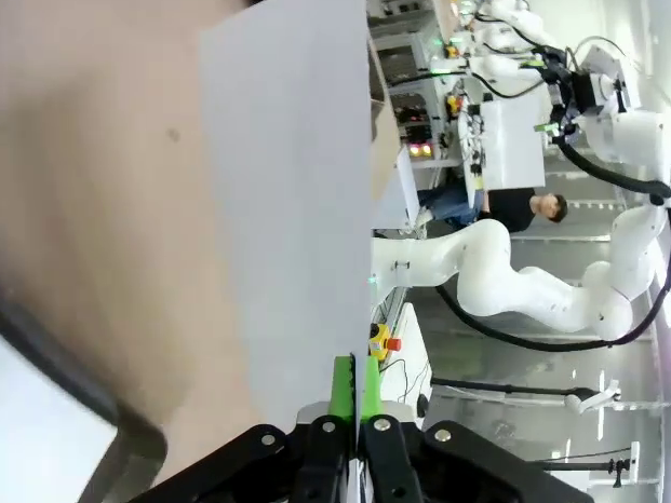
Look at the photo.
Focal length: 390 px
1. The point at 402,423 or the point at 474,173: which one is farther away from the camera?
The point at 474,173.
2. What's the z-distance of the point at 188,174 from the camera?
13.8 inches.
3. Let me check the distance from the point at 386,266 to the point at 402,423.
31.1 inches.
